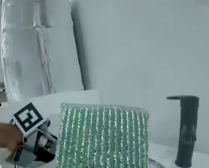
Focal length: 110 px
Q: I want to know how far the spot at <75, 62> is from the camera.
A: 0.607 m
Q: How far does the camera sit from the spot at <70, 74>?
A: 0.572 m
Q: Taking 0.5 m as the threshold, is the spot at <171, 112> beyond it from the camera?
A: nope
